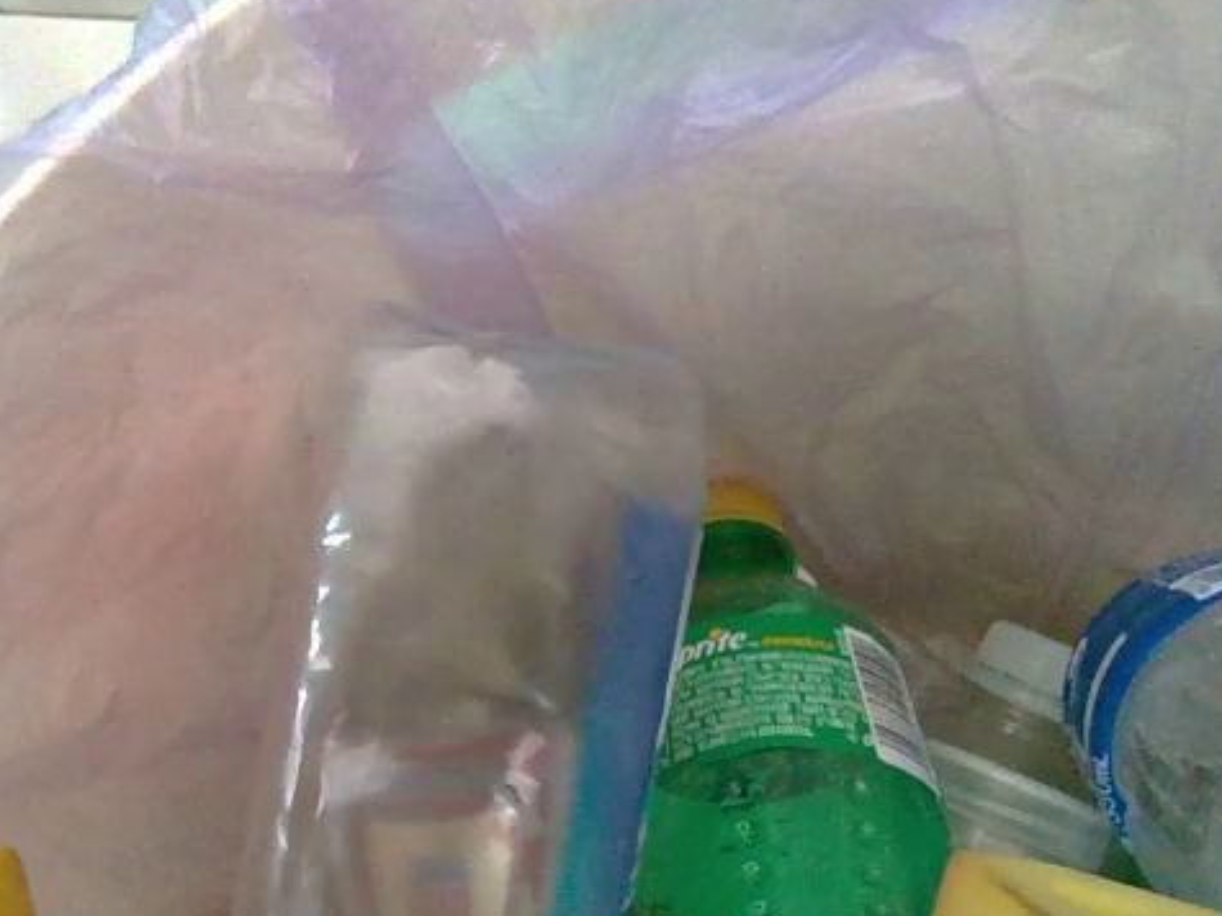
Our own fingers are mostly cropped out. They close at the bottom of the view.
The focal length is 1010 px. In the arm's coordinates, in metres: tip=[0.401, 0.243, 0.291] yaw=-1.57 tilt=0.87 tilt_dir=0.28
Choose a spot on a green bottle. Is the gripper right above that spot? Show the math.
Green bottle: at (783, 873)
Going straight down, the gripper lands at: (626, 906)
Error right in the picture ≈ 0.025 m
Error up in the picture ≈ 0.005 m
Picture right, in the arm's axes = (cos(yaw), sin(yaw)) = (cos(-1.57), sin(-1.57)) = (0.001, -1.000)
Picture up, in the arm's axes = (-sin(yaw), cos(yaw)) = (1.000, 0.001)
Move = error right × picture right + error up × picture up = 0.025 × (0.001, -1.000) + 0.005 × (1.000, 0.001) = (0.005, -0.025) m
Target = tip + move = (0.401, 0.243) + (0.005, -0.025) = (0.406, 0.218) m
Distance to move = √(0.005² + (-0.025)²) = 0.025 m
Lined up (within 0.02 m)? 0.025 ≥ 0.02, so no
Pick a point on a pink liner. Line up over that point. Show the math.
Pink liner: at (114, 513)
Going straight down, the gripper lands at: (626, 906)
Error right in the picture ≈ -0.060 m
Error up in the picture ≈ 0.051 m
Picture right, in the arm's axes = (cos(yaw), sin(yaw)) = (cos(-1.57), sin(-1.57)) = (0.001, -1.000)
Picture up, in the arm's axes = (-sin(yaw), cos(yaw)) = (1.000, 0.001)
Move = error right × picture right + error up × picture up = -0.060 × (0.001, -1.000) + 0.051 × (1.000, 0.001) = (0.051, 0.060) m
Target = tip + move = (0.401, 0.243) + (0.051, 0.060) = (0.452, 0.303) m
Distance to move = √(0.051² + 0.060²) = 0.079 m
Lined up before the move (within 0.02 m)? 0.079 ≥ 0.02, so no
